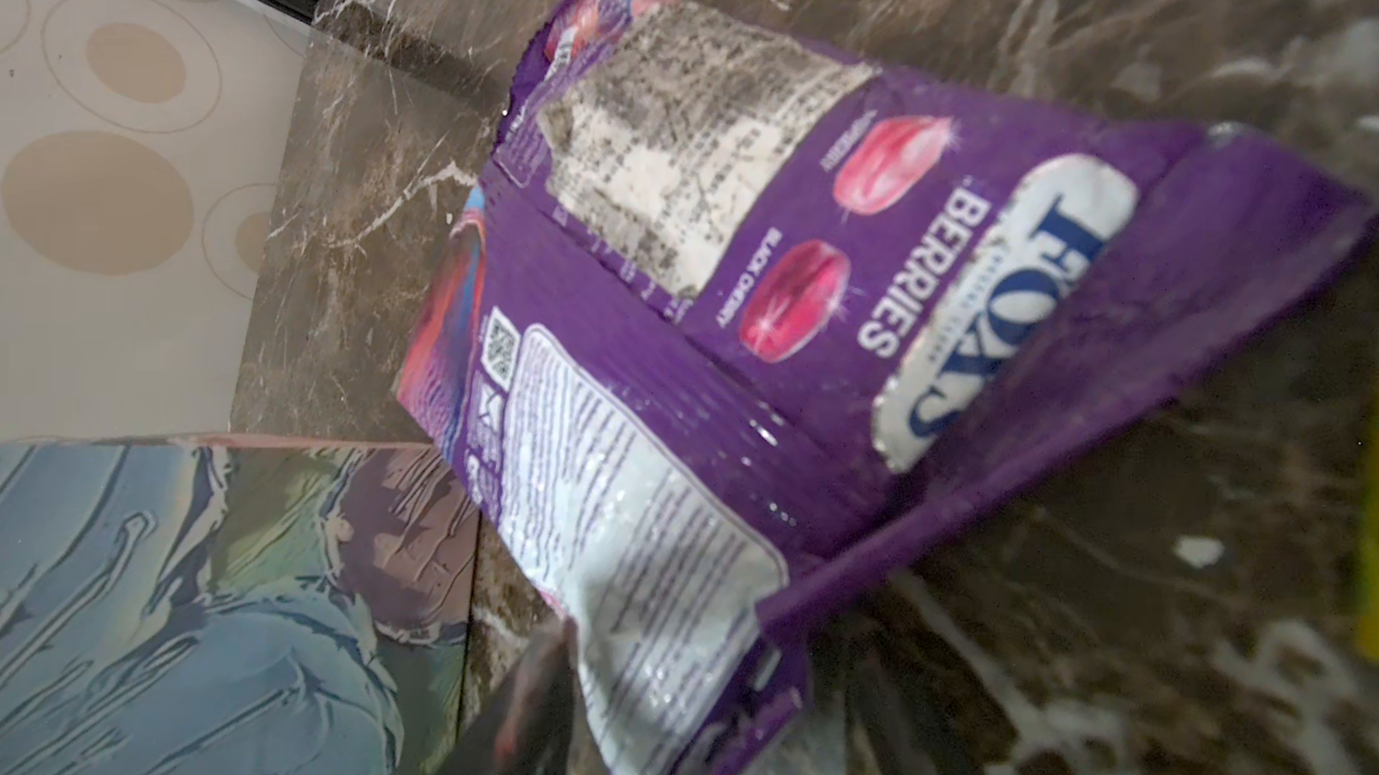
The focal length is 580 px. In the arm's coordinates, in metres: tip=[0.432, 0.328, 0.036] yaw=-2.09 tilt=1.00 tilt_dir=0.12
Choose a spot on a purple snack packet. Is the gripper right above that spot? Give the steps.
Purple snack packet: at (779, 242)
Going straight down, the gripper lands at: (701, 657)
Offset right in the picture ≈ 0.027 m
Offset up in the picture ≈ 0.057 m
Picture right, in the arm's axes = (cos(yaw), sin(yaw)) = (cos(-2.09), sin(-2.09)) = (-0.496, -0.868)
Picture up, in the arm's axes = (-sin(yaw), cos(yaw)) = (0.868, -0.496)
Move = offset right · picture right + offset up · picture up = 0.027 · (-0.496, -0.868) + 0.057 · (0.868, -0.496) = (0.036, -0.052) m
New position = tip + move = (0.432, 0.328) + (0.036, -0.052) = (0.468, 0.276) m
Distance to move = √(0.036² + (-0.052)²) = 0.063 m
Lined up (within 0.02 m)? 0.063 ≥ 0.02, so no
